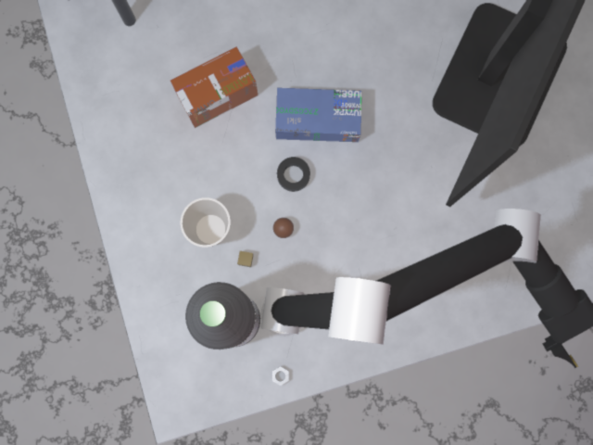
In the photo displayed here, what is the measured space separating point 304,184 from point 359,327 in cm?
53.3

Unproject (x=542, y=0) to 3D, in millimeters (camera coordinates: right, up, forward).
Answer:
(327, 295, 992)

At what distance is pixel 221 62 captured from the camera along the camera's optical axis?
1195 mm

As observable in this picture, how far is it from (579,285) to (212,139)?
648mm

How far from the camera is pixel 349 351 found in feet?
3.930

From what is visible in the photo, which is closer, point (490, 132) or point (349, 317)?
point (349, 317)

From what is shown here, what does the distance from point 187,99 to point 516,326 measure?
641mm

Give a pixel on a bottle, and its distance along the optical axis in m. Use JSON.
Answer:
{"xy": [221, 316], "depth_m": 0.897}

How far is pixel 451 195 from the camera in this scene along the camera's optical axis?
1090mm

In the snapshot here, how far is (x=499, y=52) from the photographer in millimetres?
1131

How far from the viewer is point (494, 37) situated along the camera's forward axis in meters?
1.268

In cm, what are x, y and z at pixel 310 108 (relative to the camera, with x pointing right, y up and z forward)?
(2.3, 18.4, 120.8)

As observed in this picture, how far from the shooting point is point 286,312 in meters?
0.953

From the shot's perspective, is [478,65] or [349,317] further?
[478,65]

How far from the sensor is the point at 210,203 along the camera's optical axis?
1.169 m

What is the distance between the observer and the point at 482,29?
1271mm

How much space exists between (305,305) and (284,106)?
0.443m

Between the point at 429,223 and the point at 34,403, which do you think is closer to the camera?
the point at 429,223

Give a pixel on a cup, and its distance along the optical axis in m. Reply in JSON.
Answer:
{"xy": [205, 222], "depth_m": 1.225}
